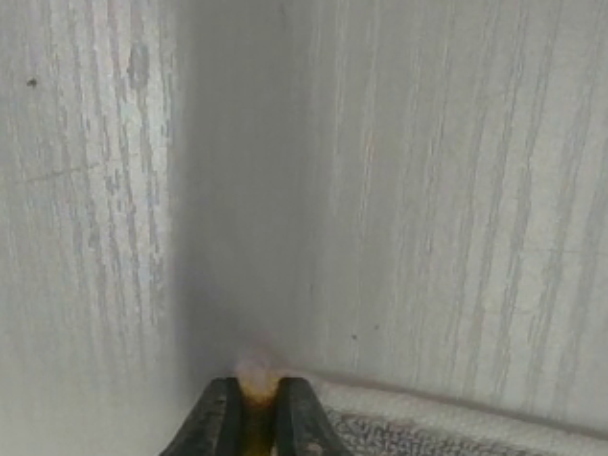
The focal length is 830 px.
From where the picture was taken, the point at (373,163) is about 12.9 cm away.
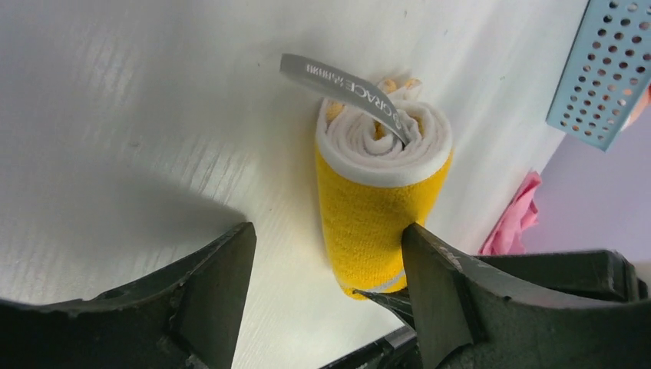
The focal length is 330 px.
From where the picture was taken, the point at (221,312) is about 10.2 cm away.
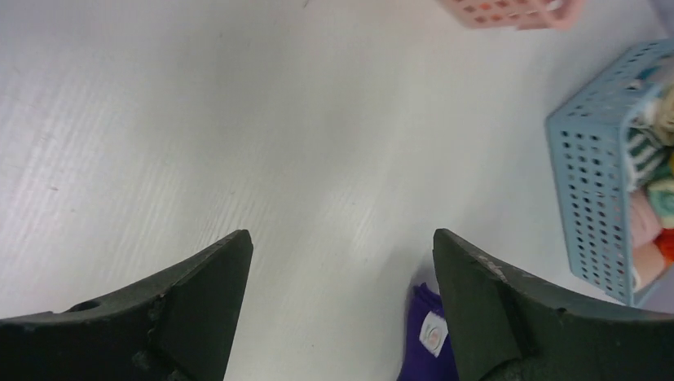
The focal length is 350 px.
From where the picture was taken, the point at (596,85) is about 39.3 cm away.
